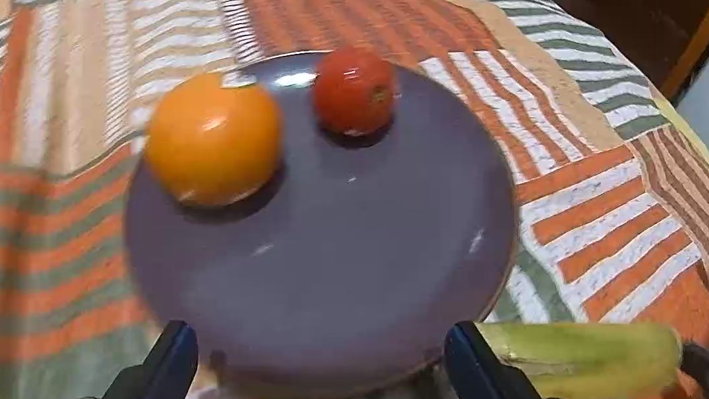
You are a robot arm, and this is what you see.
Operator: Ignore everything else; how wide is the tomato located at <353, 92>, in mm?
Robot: 41 millimetres
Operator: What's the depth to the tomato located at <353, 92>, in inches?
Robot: 7 inches
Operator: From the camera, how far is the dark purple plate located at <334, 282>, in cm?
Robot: 18 centimetres
